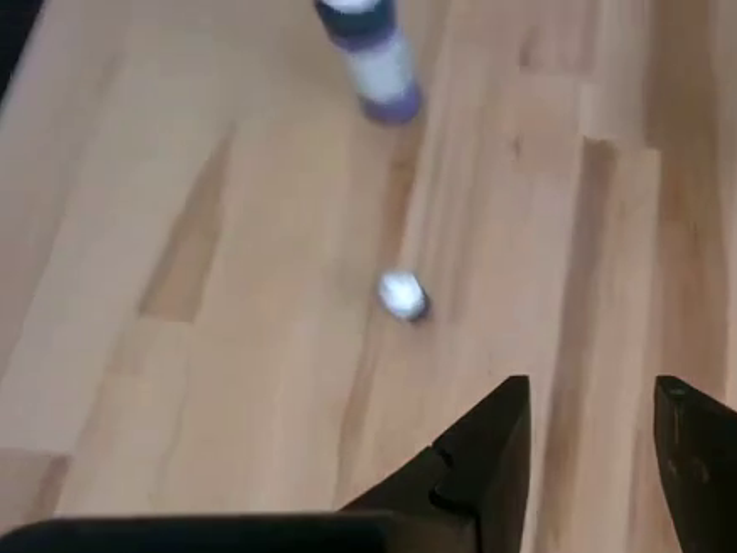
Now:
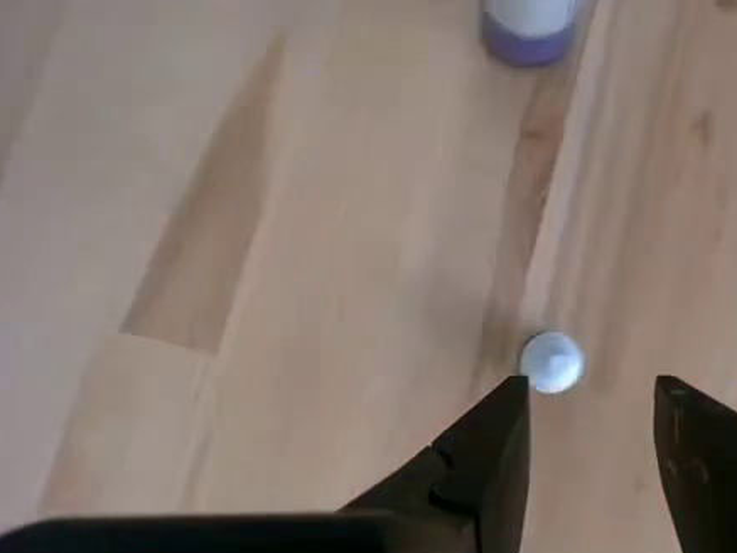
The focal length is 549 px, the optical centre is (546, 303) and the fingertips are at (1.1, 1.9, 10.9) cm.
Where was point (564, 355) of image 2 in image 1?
[403, 285]
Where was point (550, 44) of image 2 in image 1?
[404, 106]
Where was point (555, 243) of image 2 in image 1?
[418, 232]
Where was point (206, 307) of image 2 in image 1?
[190, 293]
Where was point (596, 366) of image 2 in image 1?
[449, 309]
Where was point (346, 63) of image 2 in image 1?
[276, 136]
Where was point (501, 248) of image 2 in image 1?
[381, 238]
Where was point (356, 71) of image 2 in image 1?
[282, 140]
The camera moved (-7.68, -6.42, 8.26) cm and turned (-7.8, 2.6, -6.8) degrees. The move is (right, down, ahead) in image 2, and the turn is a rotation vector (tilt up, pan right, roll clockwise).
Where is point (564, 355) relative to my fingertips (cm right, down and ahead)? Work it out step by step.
Match in image 1: (403, 285)
Lens distortion: small
With the camera's turn undone = (403, 285) rotated by (7.8, -2.6, 6.8) degrees = (381, 190)
Disparity in x = 381 − 564 = -183 px
Pixels from centre = 381 − 546 = -165 px
Depth = (focal length × move right − pixels from centre × move ahead) ÷ disparity = (549 × (-7.68) − (-165) × 8.26) ÷ (-183) = (-4216.32 − (-1362.9)) ÷ (-183) = -2853.42 ÷ (-183) = 15.6 cm
Right of the camera = (x − centre x) × depth ÷ focal length = (564 − 546) × 15.6 ÷ 549 = 0.5 cm
Down from the camera = (y − centre y) × depth ÷ focal length = (355 − 303) × 15.6 ÷ 549 = 1.5 cm
From the fingertips = (right, down, depth) − fingertips = (0.5, 1.5, 15.6) − (1.1, 1.9, 10.9) = (-0.6, -0.4, 4.7) cm
Would the fingertips close on that exact spot? no
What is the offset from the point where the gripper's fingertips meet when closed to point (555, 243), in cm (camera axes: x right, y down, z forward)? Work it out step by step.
Match in image 1: (418, 232)
Lens distortion: small
With the camera's turn undone = (418, 232) rotated by (7.8, -2.6, 6.8) degrees = (402, 136)
Disparity in x = 402 − 555 = -153 px
Pixels from centre = 402 − 546 = -144 px
Depth = (focal length × move right − pixels from centre × move ahead) ÷ disparity = (549 × (-7.68) − (-144) × 8.26) ÷ (-153) = (-4216.32 − (-1189.44)) ÷ (-153) = -3026.88 ÷ (-153) = 19.8 cm
Right of the camera = (x − centre x) × depth ÷ focal length = (555 − 546) × 19.8 ÷ 549 = 0.3 cm
Down from the camera = (y − centre y) × depth ÷ focal length = (243 − 303) × 19.8 ÷ 549 = -2.2 cm
From the fingertips = (right, down, depth) − fingertips = (0.3, -2.2, 19.8) − (1.1, 1.9, 10.9) = (-0.8, -4.1, 8.9) cm
Would the fingertips close on that exact spot? no
